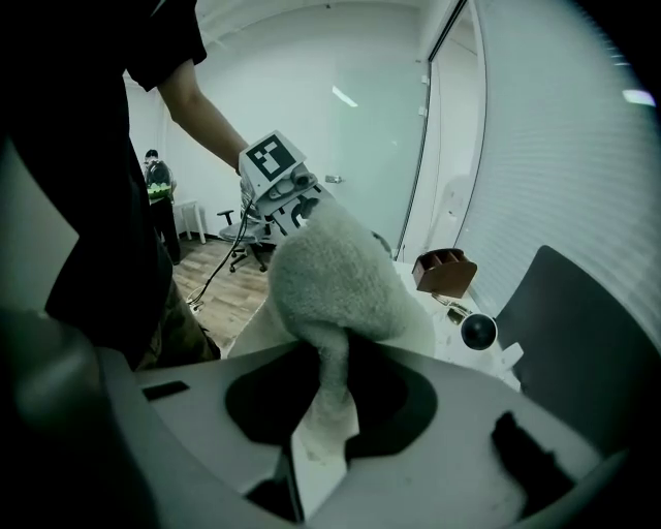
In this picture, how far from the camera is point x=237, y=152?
21 cm, roughly.
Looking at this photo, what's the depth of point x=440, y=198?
146 cm or so.
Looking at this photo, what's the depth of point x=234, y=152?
I'd say 21 cm.
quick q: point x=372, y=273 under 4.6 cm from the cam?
no
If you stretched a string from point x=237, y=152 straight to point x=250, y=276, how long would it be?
roughly 174 cm
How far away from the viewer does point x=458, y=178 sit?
121 cm from the camera.
